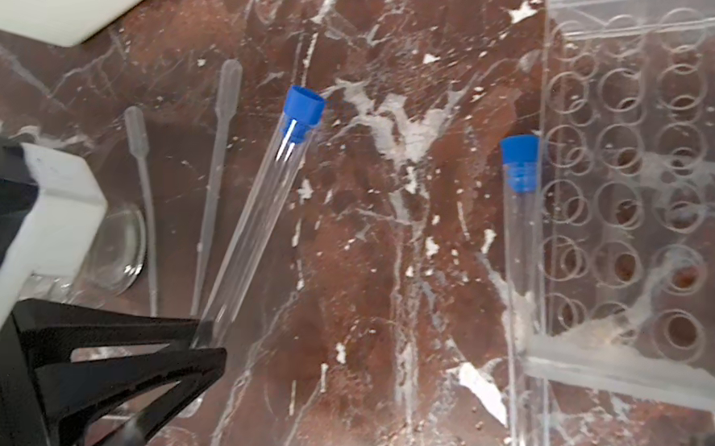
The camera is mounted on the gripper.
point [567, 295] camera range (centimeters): 22
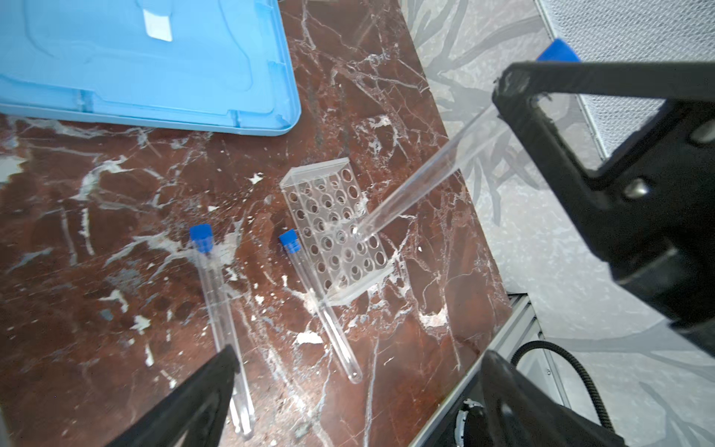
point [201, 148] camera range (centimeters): 23
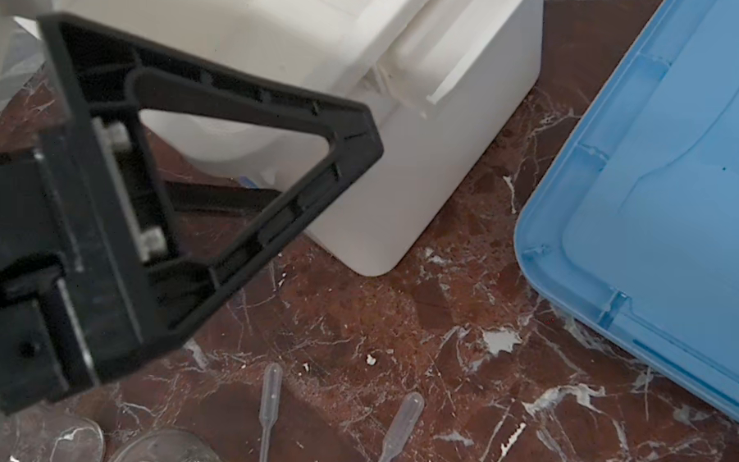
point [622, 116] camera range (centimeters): 34
